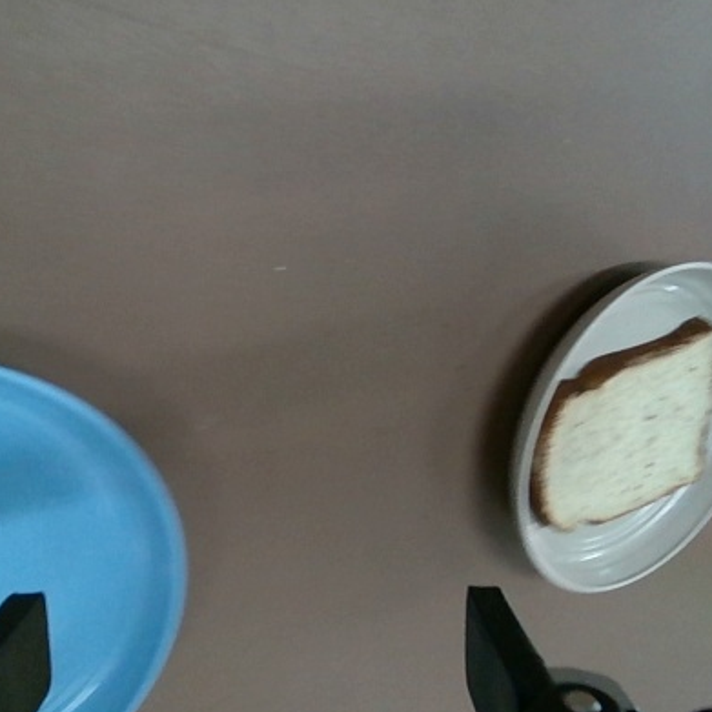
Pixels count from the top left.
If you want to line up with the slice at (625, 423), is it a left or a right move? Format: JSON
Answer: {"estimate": "right"}
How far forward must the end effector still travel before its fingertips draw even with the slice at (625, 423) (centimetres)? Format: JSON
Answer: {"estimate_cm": 22}
